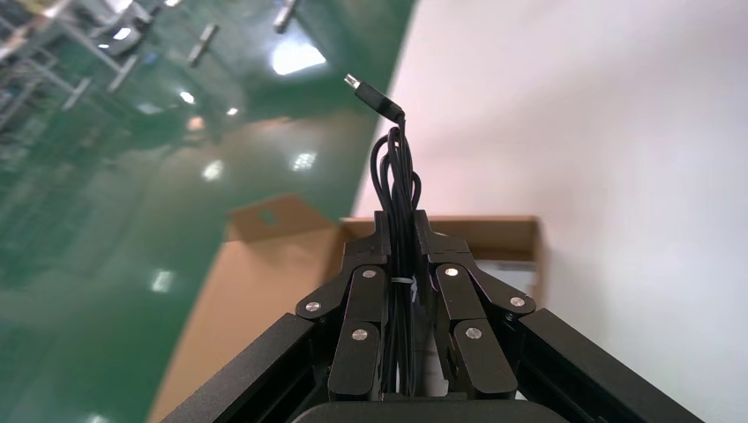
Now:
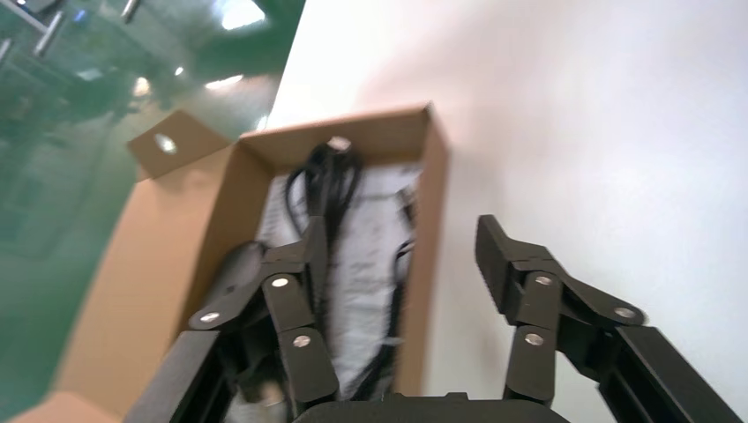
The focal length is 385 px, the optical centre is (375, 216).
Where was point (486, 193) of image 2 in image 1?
[580, 304]
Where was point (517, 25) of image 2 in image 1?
[609, 141]
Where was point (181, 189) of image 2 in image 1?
[278, 262]
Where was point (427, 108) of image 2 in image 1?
[535, 222]
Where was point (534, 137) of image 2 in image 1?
[633, 255]
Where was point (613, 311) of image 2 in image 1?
on the gripper
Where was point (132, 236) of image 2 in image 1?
[222, 295]
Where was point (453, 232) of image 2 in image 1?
hidden
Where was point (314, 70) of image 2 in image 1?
hidden
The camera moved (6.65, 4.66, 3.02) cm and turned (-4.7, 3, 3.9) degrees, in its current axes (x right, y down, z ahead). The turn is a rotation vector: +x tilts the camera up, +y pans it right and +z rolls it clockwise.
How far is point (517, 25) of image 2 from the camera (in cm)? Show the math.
Match in image 1: (609, 141)
Lens distortion: small
Without the rotation = (609, 141) rotated by (4.7, -3, -3.9) degrees = (580, 95)
Parallax in y = 95 - 25 = 70 px
Pixels from centre = 95 - 216 = -121 px
Depth = (focal length * move down - pixels from centre * move ahead) / parallax = (385 * 4.66 - (-121) * 3.02) / 70 = (1794.1 - (-365.42)) / 70 = 2159.52 / 70 = 30.9 cm
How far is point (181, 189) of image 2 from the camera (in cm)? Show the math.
Match in image 1: (278, 262)
Lens distortion: small
Without the rotation = (278, 262) rotated by (4.7, -3, -3.9) degrees = (259, 238)
Parallax in x = 259 - 181 = 78 px
Pixels from centre = 259 - 375 = -116 px
Depth = (focal length * move right - pixels from centre * move ahead) / parallax = (385 * 6.65 - (-116) * 3.02) / 78 = (2560.25 - (-350.32)) / 78 = 2910.57 / 78 = 37.3 cm
